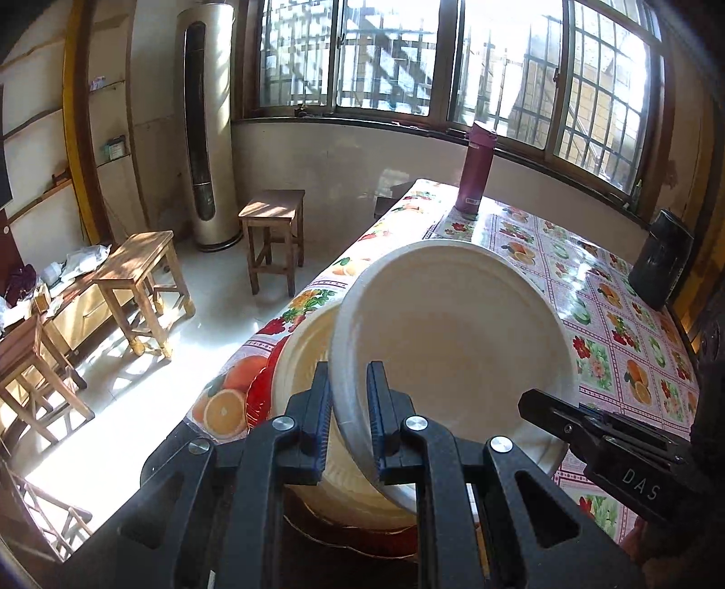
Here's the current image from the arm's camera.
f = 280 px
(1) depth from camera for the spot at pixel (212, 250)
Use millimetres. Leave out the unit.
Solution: 1770
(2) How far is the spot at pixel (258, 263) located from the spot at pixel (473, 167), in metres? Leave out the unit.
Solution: 1.225
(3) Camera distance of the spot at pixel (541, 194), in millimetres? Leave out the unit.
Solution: 1071
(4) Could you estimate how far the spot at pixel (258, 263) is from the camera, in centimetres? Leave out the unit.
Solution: 148.4
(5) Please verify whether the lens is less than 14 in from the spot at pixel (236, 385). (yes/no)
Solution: Yes
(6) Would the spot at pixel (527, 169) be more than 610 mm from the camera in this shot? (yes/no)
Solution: Yes
